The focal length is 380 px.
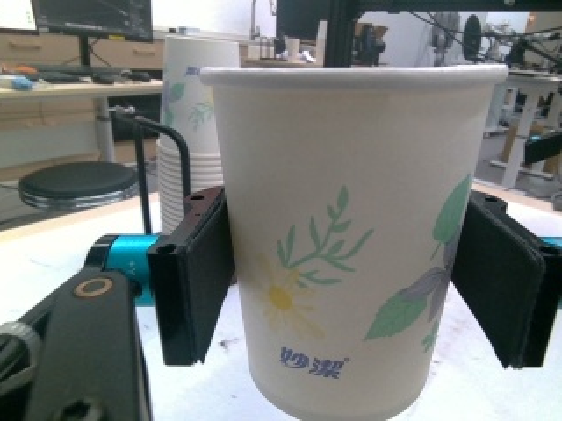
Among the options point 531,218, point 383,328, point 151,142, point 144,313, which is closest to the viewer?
point 383,328

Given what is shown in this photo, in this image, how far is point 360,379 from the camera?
0.08 meters

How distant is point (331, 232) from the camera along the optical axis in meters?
0.07

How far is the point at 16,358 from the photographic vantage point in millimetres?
63

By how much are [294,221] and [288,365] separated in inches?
1.38

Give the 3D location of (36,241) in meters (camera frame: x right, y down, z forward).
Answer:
(-0.233, 0.029, 0.377)

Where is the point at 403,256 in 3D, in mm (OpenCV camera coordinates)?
(22, 8, 67)

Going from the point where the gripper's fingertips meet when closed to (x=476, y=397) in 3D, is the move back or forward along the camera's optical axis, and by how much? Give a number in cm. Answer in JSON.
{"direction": "forward", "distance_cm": 11.3}

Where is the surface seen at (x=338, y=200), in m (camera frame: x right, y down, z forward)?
(0.010, -0.002, 0.064)

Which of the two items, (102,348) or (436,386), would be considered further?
(436,386)

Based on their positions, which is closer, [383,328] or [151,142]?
[383,328]

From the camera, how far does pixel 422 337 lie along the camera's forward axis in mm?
81

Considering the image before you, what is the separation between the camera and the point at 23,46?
6.523 feet

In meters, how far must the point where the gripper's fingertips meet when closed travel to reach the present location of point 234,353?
0.17

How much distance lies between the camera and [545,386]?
0.768 feet

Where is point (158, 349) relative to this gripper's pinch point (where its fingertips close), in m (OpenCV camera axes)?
(-0.096, 0.084, 0.141)

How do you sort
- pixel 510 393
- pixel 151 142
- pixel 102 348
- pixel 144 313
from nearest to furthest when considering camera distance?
1. pixel 102 348
2. pixel 510 393
3. pixel 144 313
4. pixel 151 142

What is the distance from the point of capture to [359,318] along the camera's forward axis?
2.84 inches

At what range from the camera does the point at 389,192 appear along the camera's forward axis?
0.06m

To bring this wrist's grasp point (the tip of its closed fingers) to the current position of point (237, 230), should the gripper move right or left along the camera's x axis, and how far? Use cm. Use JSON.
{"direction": "left", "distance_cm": 2.6}

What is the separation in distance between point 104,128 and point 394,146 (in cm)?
203.2

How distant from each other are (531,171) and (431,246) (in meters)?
3.52

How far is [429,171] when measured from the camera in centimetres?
6.3

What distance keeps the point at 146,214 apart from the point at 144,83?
55.88 inches

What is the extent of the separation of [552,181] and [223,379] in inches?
129.93

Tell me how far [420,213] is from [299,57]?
2.50 m

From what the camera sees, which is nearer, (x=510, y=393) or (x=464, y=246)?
(x=464, y=246)
